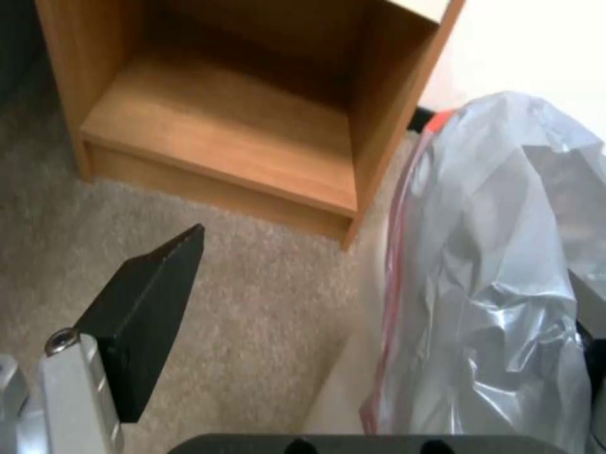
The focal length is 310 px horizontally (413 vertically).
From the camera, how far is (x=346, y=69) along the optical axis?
24.16 inches

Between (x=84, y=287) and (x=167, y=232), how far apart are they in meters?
0.105

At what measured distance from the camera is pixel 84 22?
347 mm

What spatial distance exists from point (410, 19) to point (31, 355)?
1.643 ft

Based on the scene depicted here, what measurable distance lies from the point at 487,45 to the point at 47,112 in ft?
2.577

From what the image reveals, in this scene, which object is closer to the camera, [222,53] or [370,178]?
[370,178]

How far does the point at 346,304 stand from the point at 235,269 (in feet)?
0.541

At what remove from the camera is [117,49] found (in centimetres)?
42.6

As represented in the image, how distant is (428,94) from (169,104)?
547 mm

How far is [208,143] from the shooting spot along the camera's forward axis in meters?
0.426

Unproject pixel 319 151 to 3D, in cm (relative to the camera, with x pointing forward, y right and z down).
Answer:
(48.3, 2.3, -8.5)

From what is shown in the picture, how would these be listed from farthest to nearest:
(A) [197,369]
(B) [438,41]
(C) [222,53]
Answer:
1. (C) [222,53]
2. (A) [197,369]
3. (B) [438,41]

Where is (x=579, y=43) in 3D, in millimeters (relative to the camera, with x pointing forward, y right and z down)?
(624, 562, -274)

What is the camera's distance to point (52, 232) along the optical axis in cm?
37.2

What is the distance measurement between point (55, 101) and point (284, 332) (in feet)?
1.395

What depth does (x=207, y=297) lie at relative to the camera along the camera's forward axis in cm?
39.5

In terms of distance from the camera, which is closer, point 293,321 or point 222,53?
point 293,321

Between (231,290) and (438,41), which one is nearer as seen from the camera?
(438,41)

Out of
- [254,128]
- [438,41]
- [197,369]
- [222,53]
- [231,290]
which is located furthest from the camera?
[222,53]

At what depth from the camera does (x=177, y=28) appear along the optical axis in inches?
21.05

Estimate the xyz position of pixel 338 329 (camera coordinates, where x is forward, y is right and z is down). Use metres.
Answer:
(0.428, 0.047, 0.111)

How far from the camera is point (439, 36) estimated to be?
30.0 cm

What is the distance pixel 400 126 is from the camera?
0.362 meters
